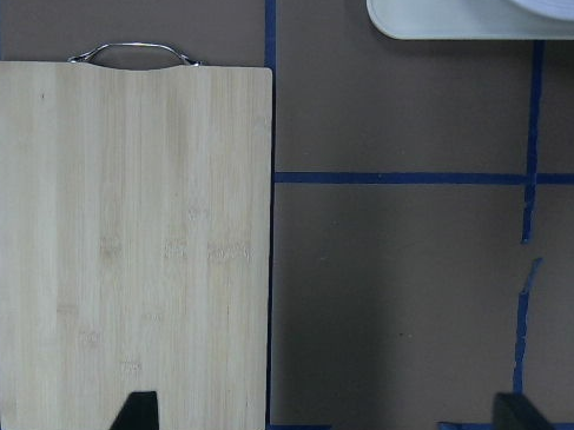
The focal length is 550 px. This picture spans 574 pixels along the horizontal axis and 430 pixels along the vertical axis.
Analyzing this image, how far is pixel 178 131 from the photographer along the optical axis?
1.580 ft

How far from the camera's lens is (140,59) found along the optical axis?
483 millimetres

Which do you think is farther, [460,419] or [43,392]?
[460,419]

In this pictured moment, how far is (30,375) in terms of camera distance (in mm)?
484

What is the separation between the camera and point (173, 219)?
0.485 meters

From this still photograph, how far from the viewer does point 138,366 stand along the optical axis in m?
0.489

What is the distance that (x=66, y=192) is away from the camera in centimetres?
47.8

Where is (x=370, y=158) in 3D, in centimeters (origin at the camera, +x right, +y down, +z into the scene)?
(7.6, -5.1, 50.2)

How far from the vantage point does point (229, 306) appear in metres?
0.492

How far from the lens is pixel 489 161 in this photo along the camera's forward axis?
0.507m

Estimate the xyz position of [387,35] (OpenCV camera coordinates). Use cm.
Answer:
(8.9, -15.9, 49.4)

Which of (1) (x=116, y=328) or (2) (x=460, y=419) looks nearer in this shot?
(1) (x=116, y=328)

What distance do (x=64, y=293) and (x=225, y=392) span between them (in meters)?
0.172

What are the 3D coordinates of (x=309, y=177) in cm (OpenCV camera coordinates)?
(2.0, -3.4, 50.0)

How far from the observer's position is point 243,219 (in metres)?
0.489

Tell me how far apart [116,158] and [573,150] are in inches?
16.29

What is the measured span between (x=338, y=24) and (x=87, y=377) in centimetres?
39.0

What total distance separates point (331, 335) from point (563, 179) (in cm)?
25.7

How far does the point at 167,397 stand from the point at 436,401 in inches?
9.93

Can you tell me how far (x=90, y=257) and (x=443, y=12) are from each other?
382 mm

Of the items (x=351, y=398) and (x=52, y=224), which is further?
(x=351, y=398)
